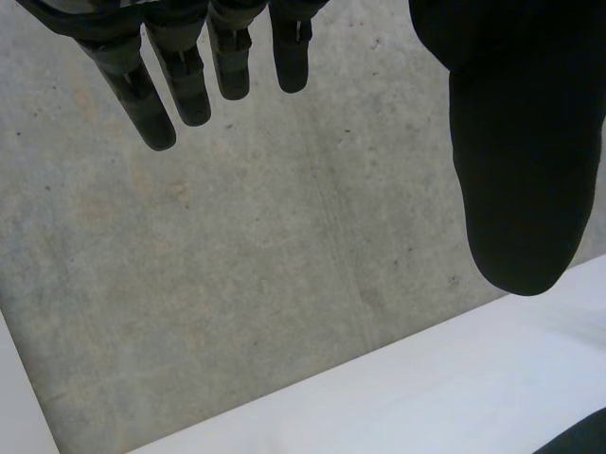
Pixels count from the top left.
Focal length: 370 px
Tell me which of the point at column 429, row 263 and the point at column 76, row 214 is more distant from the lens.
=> point at column 429, row 263
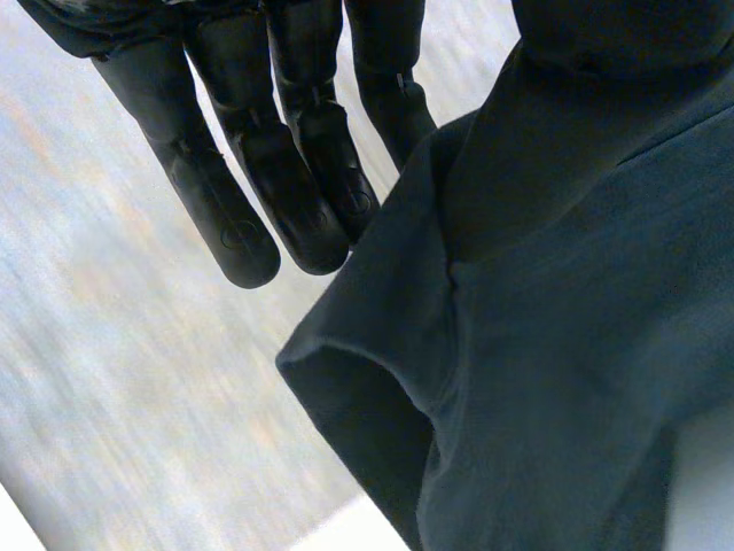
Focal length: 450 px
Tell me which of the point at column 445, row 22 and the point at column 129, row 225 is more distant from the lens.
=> point at column 445, row 22
